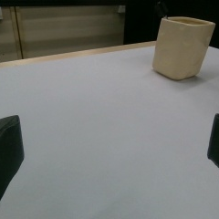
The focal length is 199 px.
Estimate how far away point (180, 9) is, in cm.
106.6
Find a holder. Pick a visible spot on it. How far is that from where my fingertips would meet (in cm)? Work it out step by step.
Where the fingertips would meet: pixel (113, 122), depth: about 11.4 cm
Holder: pixel (182, 47), depth: about 36.1 cm
Forward = object depth - fingertip depth = 36.1 - 11.4 = 24.7 cm
Right of the fingertips: about 14.8 cm
Down from the fingertips: about -12.3 cm
Straight-line distance = sqrt(forward^2 + right^2 + down^2) = sqrt(24.7^2 + 14.8^2 + (-12.3)^2) = 31.3 cm
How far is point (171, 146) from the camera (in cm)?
24.1
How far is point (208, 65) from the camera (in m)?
0.490
